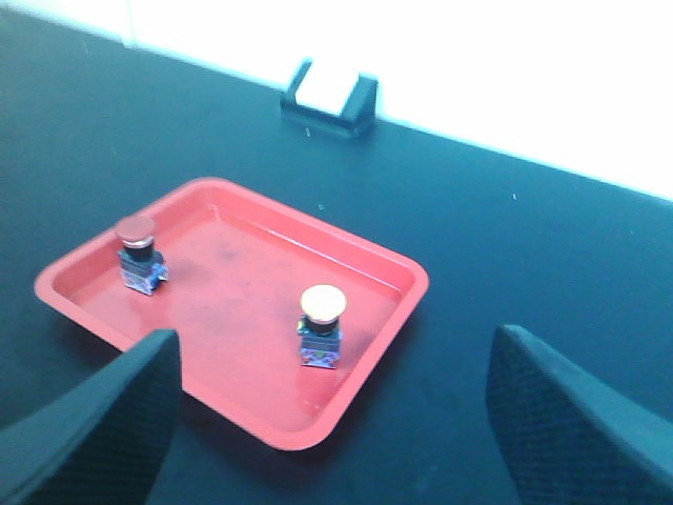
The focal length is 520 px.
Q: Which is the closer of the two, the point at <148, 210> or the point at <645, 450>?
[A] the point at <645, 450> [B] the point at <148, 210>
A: A
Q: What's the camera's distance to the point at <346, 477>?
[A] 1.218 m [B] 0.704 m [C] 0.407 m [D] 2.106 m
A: C
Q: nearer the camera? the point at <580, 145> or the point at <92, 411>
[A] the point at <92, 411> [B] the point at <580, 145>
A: A
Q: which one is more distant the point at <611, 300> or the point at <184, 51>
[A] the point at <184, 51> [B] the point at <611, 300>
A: A
